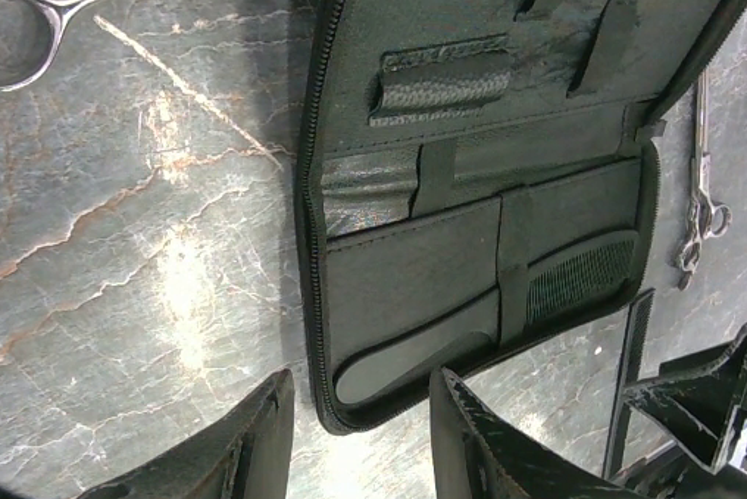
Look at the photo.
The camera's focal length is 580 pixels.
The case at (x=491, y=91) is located 0.119 m from the end effector's fingertips.
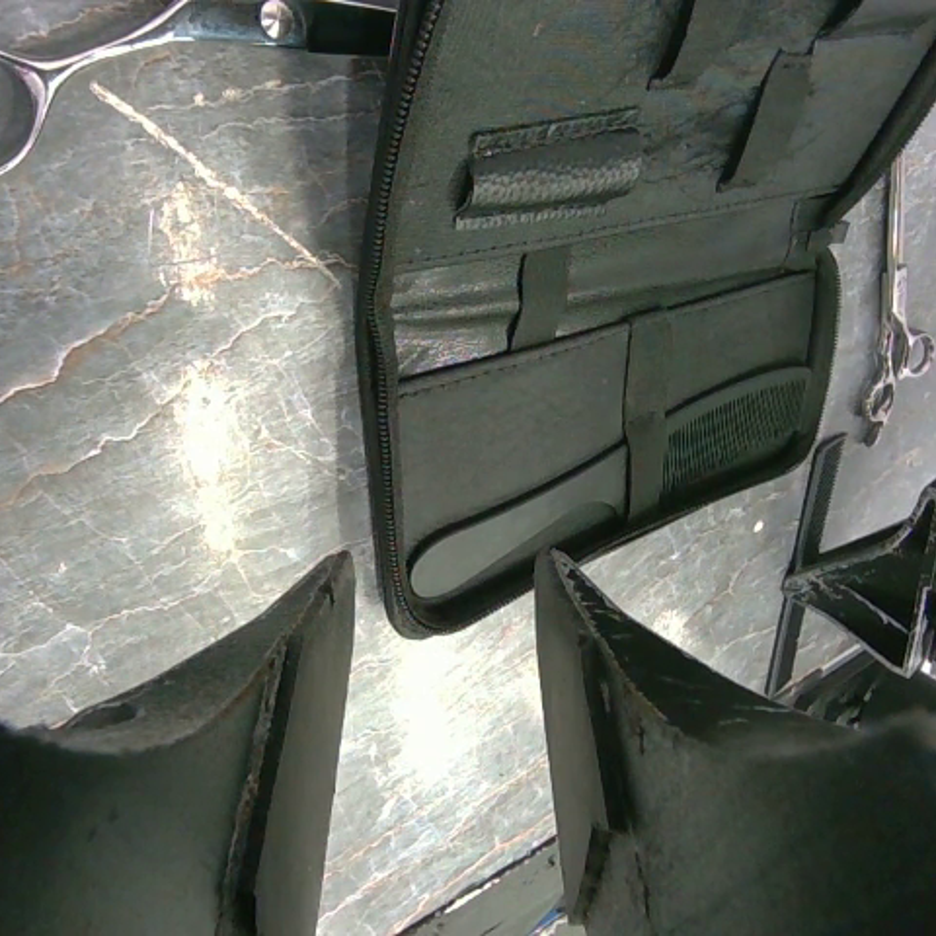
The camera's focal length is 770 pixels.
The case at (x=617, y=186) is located 0.119 m from the end effector's fingertips.
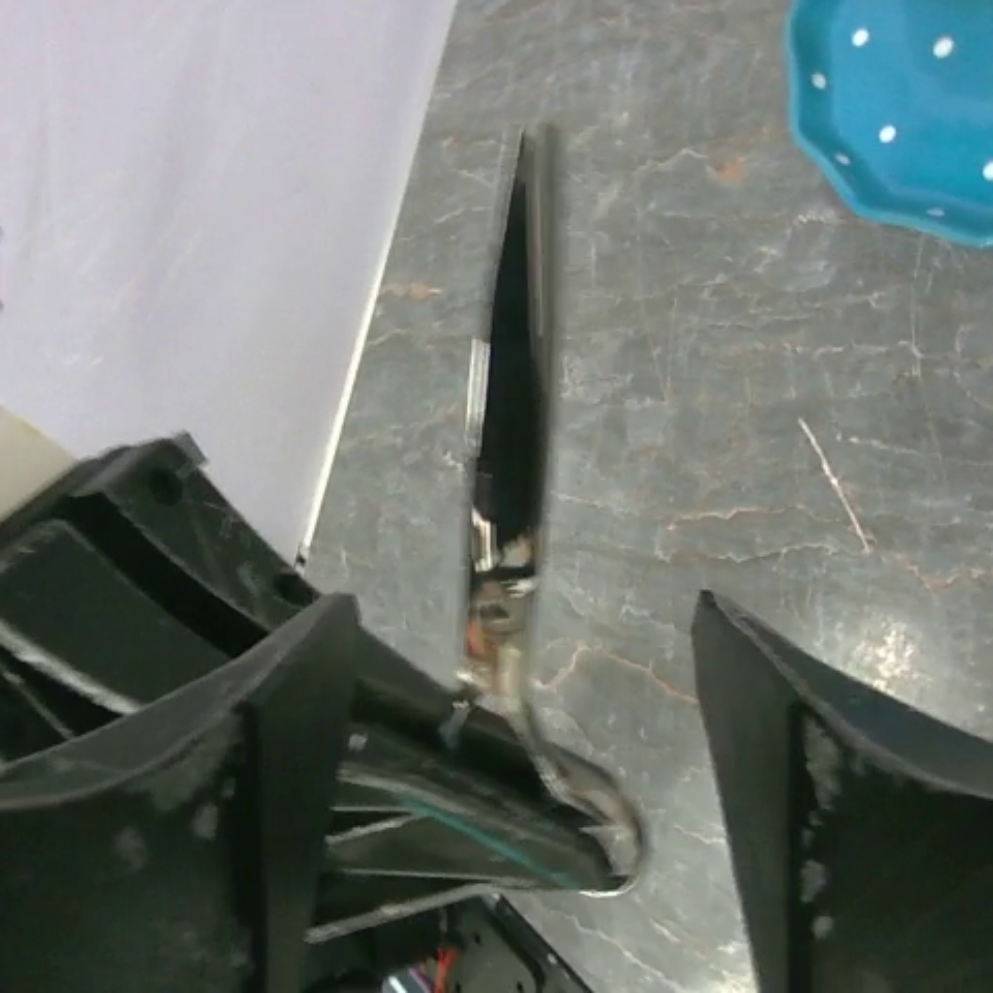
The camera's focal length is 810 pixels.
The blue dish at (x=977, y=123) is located 0.301 m from the end effector's fingertips.
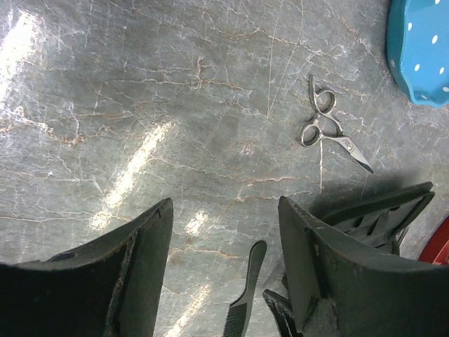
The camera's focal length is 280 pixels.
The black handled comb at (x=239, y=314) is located 0.255 m from the end effector's fingertips.
